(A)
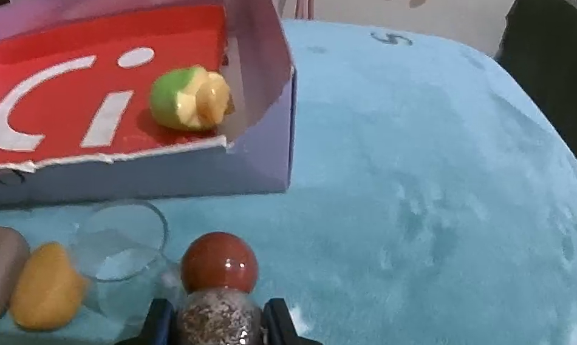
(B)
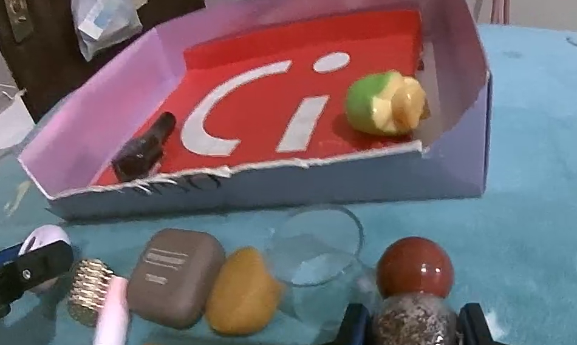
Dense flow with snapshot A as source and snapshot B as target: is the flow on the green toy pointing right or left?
Right.
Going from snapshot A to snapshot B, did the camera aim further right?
No.
